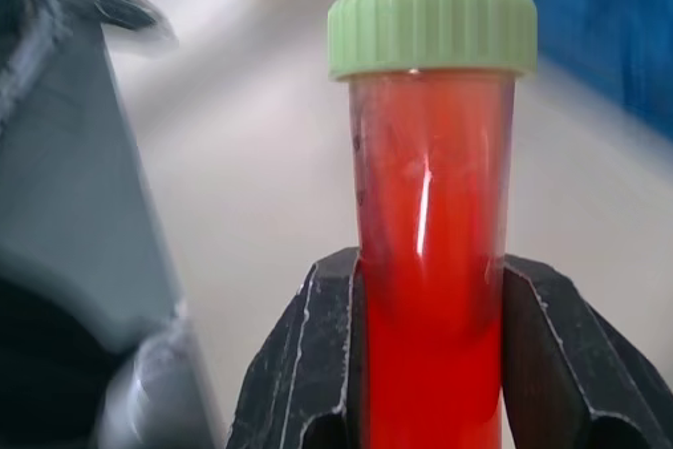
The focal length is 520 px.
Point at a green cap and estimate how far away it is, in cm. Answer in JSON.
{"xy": [425, 24], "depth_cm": 6.9}
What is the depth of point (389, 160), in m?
0.077
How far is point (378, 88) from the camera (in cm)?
7.5
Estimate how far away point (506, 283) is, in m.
0.086
